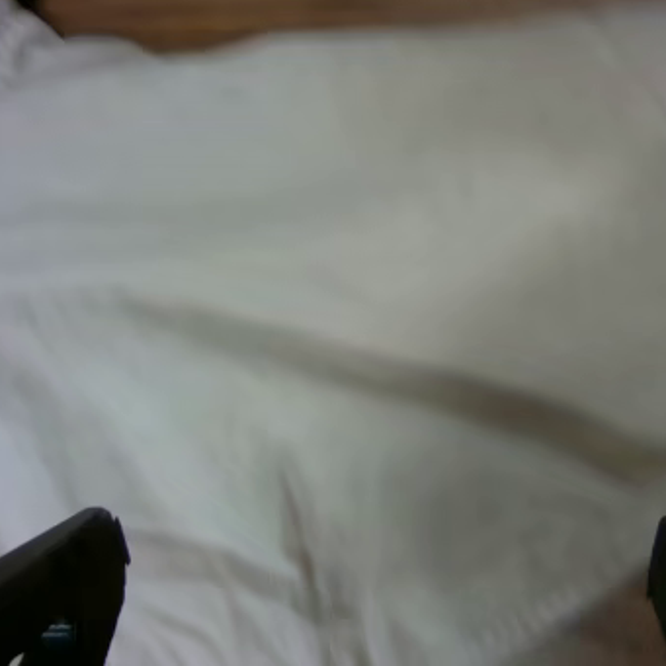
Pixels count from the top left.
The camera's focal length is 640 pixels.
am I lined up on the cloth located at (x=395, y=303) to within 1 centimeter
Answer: no
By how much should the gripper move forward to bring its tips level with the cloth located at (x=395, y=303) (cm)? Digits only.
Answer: 14.7
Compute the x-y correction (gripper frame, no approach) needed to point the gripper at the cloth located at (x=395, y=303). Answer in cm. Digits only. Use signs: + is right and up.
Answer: 0.2, -2.5
